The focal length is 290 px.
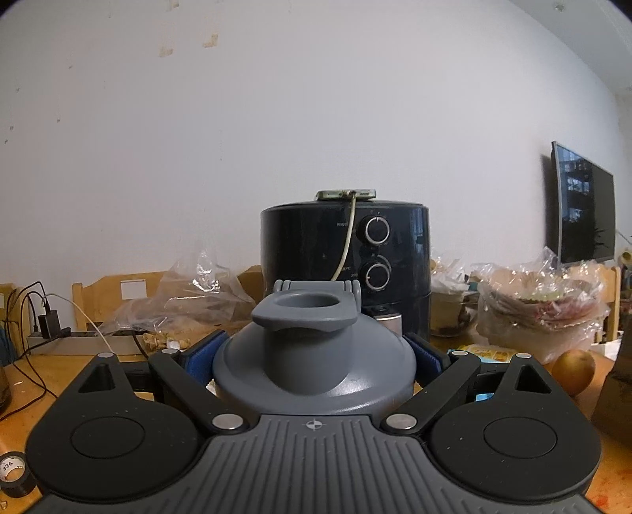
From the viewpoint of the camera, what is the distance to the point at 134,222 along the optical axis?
0.681m

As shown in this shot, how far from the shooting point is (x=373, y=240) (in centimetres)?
35.2

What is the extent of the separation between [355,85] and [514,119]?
2.478 feet

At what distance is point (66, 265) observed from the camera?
0.638 m

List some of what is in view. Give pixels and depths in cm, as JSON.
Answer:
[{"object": "grey lid", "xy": [314, 363], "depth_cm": 8.5}]

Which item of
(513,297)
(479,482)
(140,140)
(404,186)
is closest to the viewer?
(479,482)

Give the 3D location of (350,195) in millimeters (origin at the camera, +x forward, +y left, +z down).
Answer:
(348, -45, -87)

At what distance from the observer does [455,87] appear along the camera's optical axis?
0.839m

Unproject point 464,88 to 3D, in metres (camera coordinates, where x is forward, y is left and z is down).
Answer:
(0.848, -0.568, -0.670)

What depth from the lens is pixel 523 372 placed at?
7.5 centimetres

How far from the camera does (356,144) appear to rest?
0.790 meters

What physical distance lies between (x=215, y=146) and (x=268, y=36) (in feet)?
1.308

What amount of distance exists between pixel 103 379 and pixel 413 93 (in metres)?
1.034

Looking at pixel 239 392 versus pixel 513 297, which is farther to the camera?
pixel 513 297

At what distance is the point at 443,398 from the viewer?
0.067m

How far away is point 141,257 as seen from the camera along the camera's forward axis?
69.7 centimetres

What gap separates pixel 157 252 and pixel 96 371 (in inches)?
28.52

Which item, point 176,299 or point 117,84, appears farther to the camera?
point 117,84
